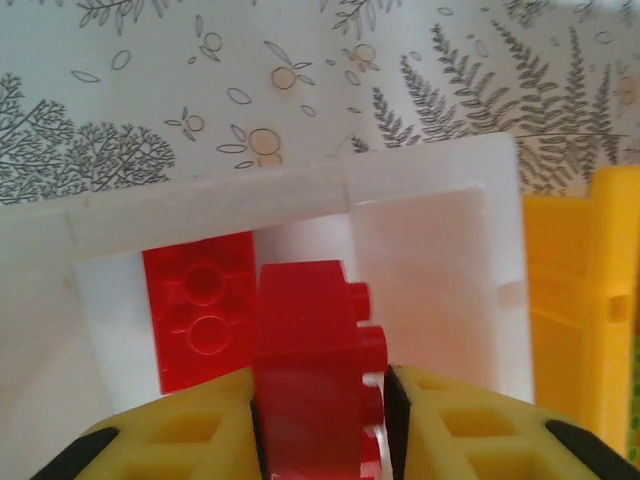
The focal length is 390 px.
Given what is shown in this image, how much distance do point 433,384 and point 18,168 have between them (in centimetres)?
13.6

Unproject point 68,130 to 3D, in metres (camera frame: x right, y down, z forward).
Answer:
(-0.082, -0.035, 0.124)

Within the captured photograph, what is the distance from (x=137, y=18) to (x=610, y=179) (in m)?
0.146

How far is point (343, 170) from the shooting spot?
72 mm

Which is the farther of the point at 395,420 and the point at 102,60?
the point at 102,60

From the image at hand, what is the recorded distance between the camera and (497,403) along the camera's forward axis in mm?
69

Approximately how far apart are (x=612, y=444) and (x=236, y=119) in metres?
0.148

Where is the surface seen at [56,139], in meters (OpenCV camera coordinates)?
(-0.085, -0.032, 0.123)

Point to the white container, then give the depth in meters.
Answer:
(210, 206), 0.067 meters

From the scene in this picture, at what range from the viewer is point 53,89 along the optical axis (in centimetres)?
12.1

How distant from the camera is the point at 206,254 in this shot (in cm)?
11.4

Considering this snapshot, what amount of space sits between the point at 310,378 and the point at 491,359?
0.050 metres

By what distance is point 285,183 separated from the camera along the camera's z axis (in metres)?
0.069

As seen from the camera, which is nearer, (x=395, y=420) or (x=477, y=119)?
(x=395, y=420)

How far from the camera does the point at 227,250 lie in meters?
0.116

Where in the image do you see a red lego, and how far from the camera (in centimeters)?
(305, 350), 7.0 centimeters

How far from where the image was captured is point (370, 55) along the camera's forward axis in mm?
151

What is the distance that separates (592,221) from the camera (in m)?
0.095

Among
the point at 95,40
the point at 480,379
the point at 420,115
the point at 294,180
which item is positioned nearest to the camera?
the point at 294,180
